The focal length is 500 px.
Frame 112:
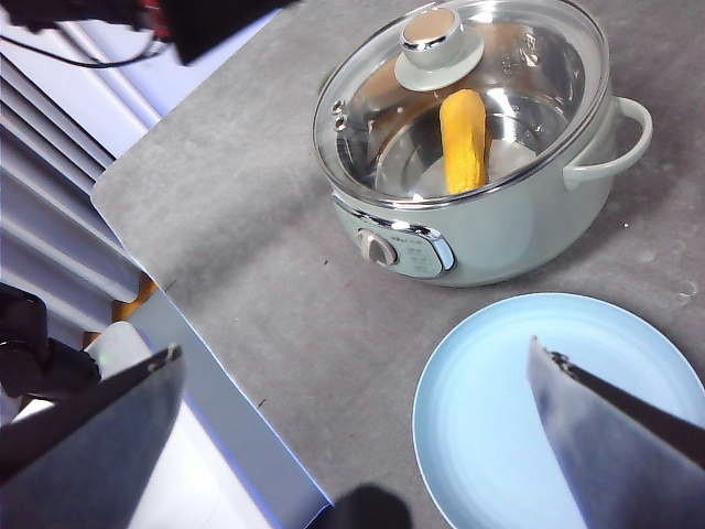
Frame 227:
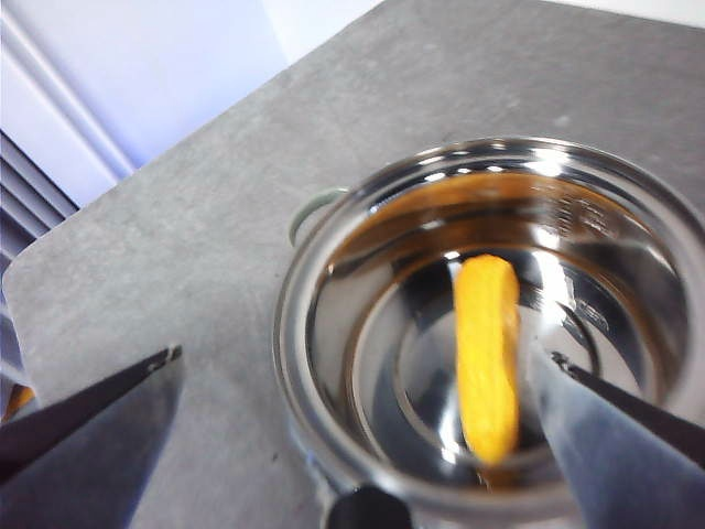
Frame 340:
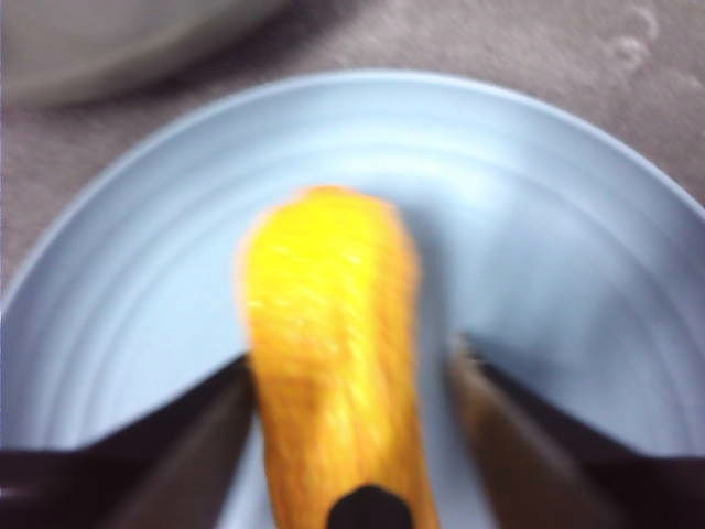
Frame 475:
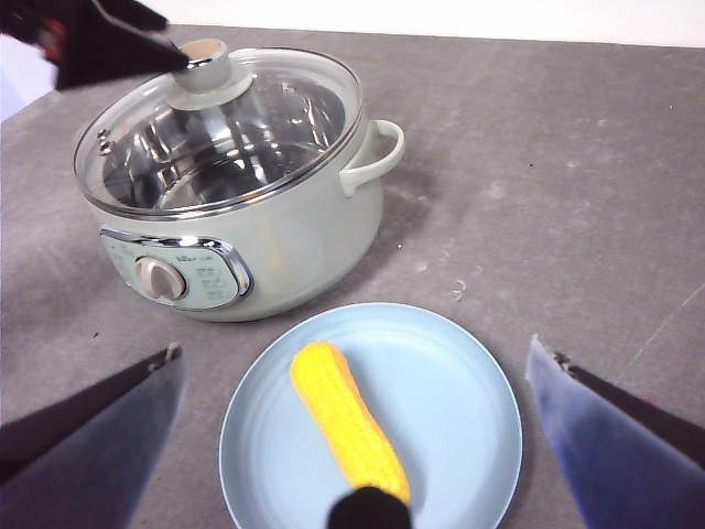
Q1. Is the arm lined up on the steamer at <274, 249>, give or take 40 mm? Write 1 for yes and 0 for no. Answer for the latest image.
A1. 0

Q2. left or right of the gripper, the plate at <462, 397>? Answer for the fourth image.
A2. Right, no doubt.

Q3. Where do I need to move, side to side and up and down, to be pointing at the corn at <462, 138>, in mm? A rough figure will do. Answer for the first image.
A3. Go 92 mm to the right and 16 mm up.

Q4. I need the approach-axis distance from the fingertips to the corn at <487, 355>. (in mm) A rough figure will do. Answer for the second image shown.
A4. Estimated 142 mm.

